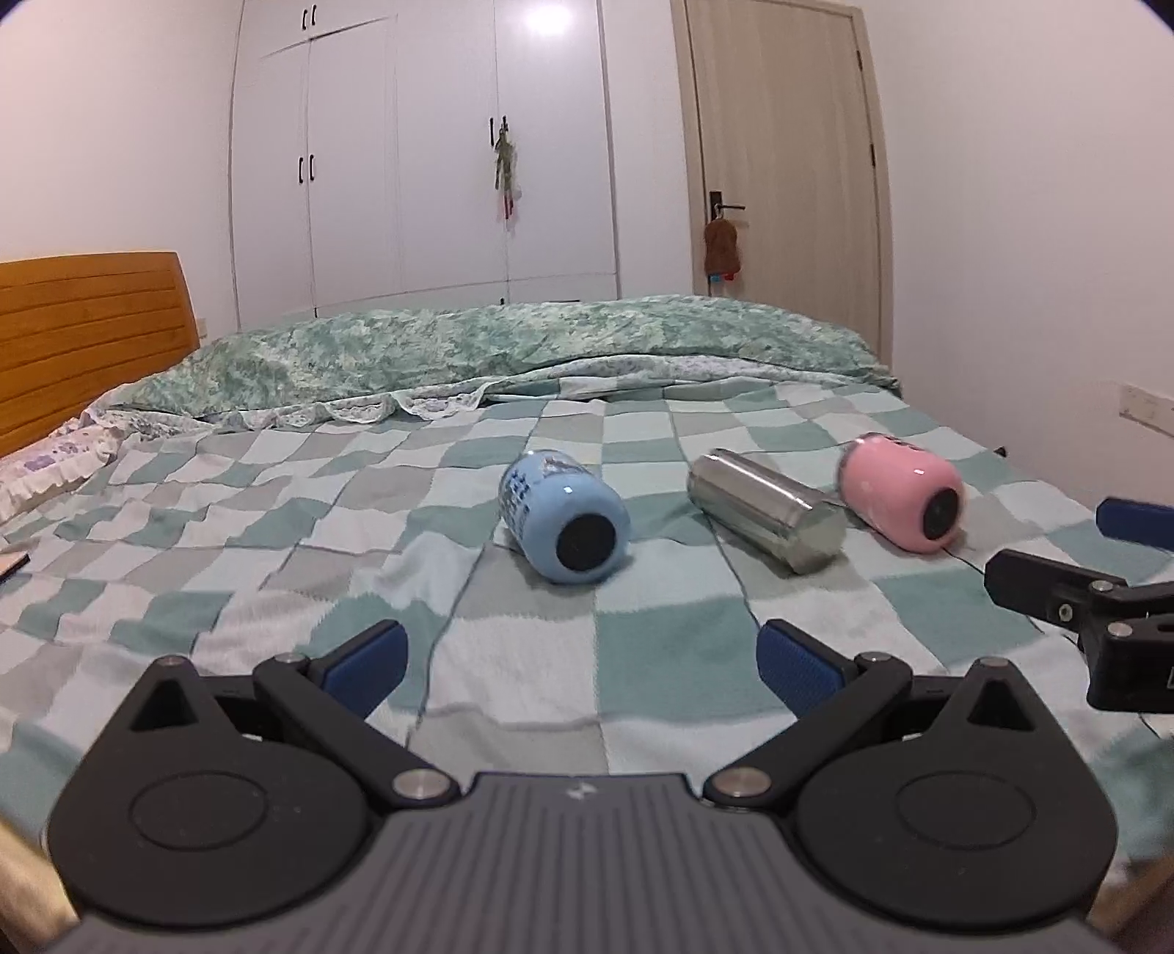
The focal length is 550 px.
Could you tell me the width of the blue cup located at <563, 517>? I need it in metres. 0.08 metres.
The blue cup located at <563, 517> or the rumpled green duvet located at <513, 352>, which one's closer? The blue cup.
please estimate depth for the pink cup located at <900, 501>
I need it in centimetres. 37 centimetres.
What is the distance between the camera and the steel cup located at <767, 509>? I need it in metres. 0.38 metres.
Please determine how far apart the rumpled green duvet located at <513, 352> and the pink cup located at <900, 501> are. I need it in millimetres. 737 millimetres.
